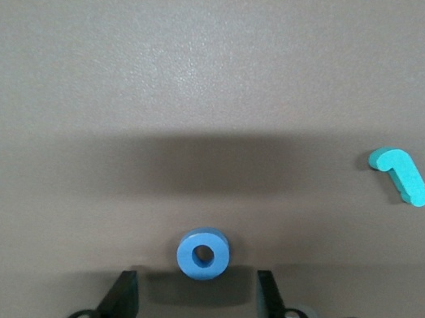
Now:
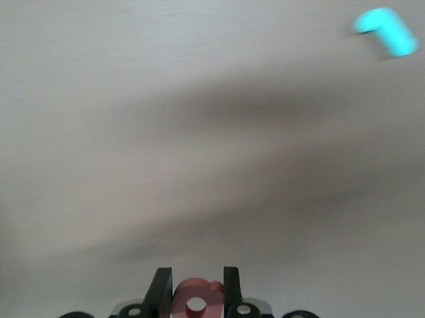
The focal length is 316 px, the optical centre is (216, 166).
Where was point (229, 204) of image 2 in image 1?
out of view
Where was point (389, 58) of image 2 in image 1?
[401, 203]
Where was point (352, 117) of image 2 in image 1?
[348, 258]
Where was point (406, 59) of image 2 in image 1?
[419, 209]
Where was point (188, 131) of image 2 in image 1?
[151, 236]
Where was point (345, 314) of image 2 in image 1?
out of view
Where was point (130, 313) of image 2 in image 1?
on the gripper
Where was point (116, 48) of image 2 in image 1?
[86, 121]
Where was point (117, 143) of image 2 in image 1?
[59, 232]
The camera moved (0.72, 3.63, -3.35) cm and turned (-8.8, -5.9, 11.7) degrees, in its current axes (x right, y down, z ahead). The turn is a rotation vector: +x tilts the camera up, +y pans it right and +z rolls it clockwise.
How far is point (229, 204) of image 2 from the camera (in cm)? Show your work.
In image 1: out of view, so can't triangulate
Depth ≈ 21.1 cm
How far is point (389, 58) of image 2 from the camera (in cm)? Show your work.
In image 1: (401, 203)
Lens distortion: small
Corrected for the turn = (401, 203) rotated by (8.8, 5.9, -11.7) degrees = (447, 111)
Disparity in x = 447 − 389 = 58 px
Pixels from centre = 447 − 216 = 231 px
Depth = (focal length × move right − pixels from centre × move ahead) / disparity = (316 × 0.72 − 231 × (-3.35)) / 58 = (227.52 − (-773.85)) / 58 = 1001.37 / 58 = 17.3 cm
